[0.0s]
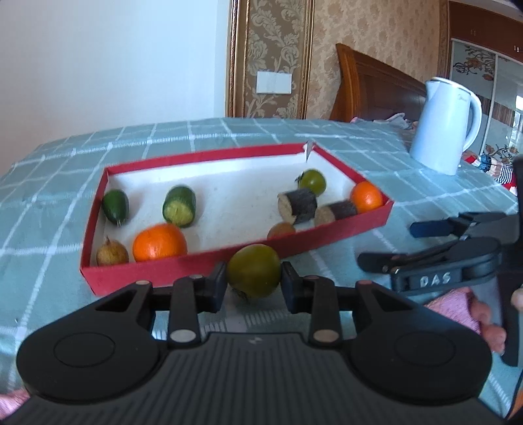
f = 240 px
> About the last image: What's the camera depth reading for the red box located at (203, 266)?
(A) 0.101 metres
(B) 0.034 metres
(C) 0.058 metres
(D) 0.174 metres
D
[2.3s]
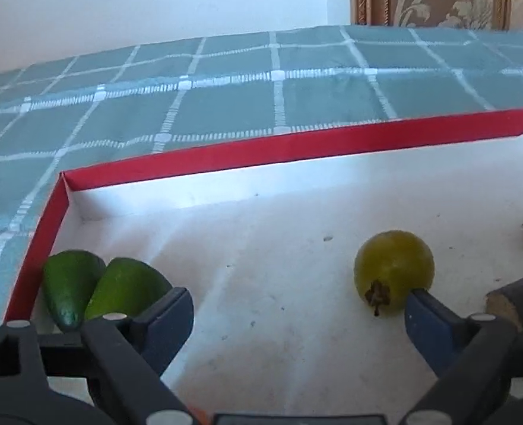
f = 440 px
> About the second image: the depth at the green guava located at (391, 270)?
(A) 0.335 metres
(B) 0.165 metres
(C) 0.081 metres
B
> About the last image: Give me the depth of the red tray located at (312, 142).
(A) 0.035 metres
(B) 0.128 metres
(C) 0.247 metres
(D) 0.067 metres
C
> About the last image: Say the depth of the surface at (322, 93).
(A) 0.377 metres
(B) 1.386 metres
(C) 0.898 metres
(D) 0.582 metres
A
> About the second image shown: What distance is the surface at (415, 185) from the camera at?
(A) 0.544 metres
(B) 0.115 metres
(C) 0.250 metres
C
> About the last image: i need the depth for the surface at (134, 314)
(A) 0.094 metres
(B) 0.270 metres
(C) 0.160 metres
C
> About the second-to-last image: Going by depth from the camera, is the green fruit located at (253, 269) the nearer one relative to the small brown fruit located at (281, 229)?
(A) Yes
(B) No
A
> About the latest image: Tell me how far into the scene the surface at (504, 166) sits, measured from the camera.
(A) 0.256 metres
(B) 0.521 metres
A
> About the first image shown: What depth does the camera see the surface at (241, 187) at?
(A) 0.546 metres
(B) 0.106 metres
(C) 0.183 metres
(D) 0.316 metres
D
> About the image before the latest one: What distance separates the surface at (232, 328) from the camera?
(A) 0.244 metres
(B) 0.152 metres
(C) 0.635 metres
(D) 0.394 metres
B
